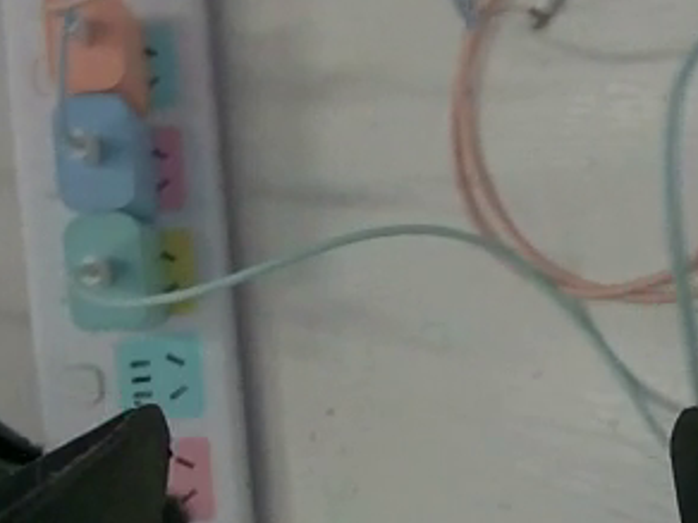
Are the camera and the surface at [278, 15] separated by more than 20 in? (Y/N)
N
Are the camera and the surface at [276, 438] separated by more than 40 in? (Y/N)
N
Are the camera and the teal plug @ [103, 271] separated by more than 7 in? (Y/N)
Y
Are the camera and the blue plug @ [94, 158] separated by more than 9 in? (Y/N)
Y
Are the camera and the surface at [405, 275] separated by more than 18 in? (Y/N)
N
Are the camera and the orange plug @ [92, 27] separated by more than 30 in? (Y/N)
N
